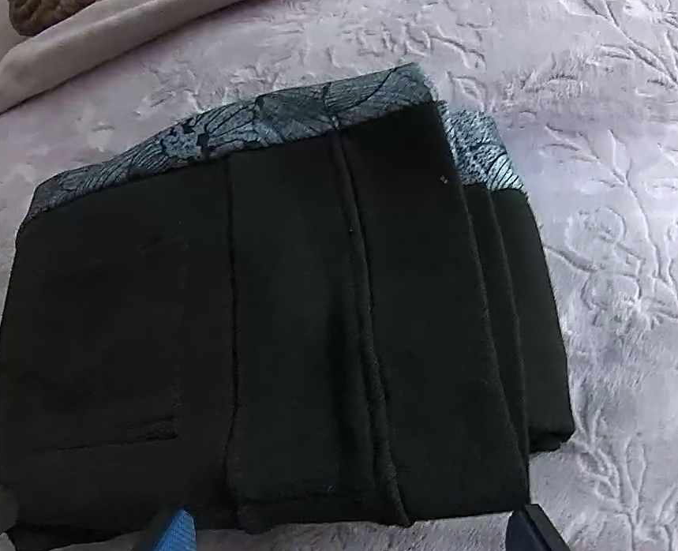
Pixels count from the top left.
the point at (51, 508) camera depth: 19.2 cm
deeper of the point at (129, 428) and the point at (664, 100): the point at (664, 100)
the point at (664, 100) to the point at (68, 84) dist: 46.6 cm
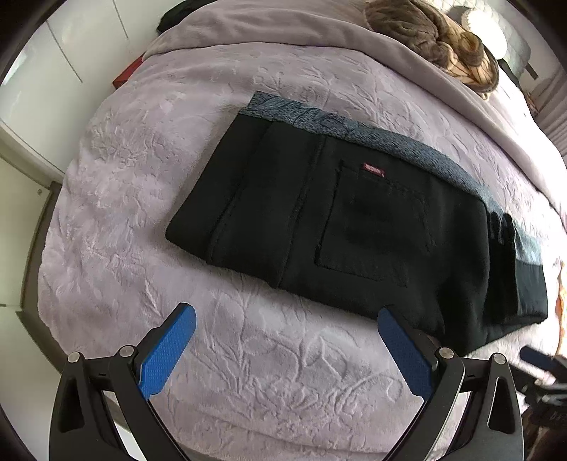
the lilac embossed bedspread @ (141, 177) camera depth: 16.9 cm
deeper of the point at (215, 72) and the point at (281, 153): the point at (215, 72)
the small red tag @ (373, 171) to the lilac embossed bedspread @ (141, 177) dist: 21.5 cm
